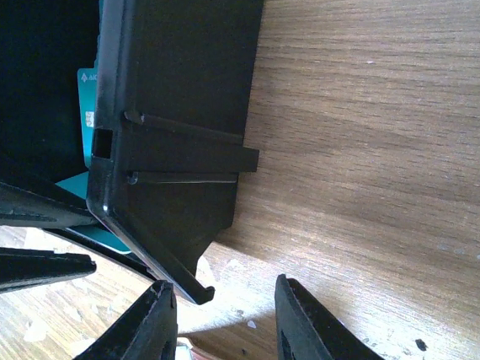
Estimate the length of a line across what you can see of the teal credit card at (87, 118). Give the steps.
Real span ≈ 5.5 cm
Endpoints: (87, 68), (87, 167)
Span in pixels = 167 - 68 = 99 px
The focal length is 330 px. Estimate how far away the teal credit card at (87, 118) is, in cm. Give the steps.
Distance = focal length × real span / span in pixels = 330 × 5.5 / 99 = 18.3 cm
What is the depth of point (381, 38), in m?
0.116
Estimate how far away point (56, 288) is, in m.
0.234
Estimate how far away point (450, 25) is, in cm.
10.5
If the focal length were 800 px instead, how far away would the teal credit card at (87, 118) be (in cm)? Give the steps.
Distance = focal length × real span / span in pixels = 800 × 5.5 / 99 = 44.4 cm
